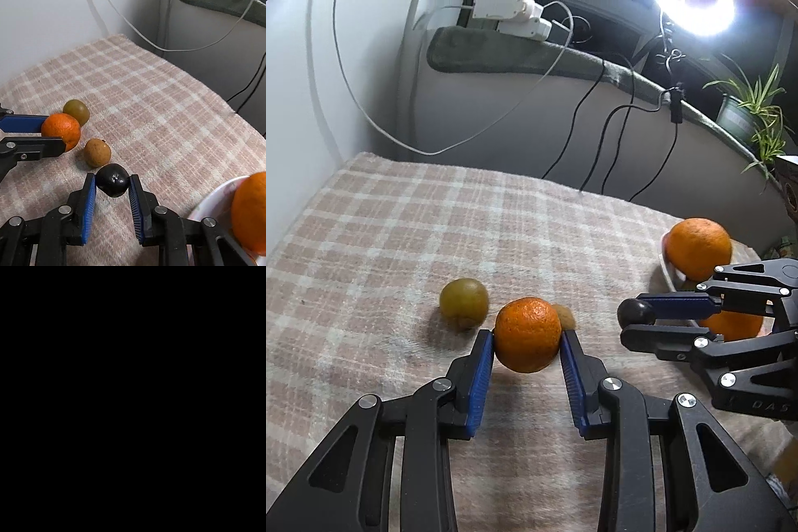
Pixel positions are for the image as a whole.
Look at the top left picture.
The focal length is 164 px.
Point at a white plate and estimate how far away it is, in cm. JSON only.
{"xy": [215, 192], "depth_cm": 11.2}
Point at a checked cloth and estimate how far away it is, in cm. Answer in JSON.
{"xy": [162, 108], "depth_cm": 21.0}
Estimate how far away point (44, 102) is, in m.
0.23
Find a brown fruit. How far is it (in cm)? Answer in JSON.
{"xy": [97, 152], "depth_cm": 15.5}
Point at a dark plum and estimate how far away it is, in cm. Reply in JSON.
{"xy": [113, 180], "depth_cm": 11.0}
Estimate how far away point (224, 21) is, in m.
0.22
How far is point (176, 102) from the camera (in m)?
0.21
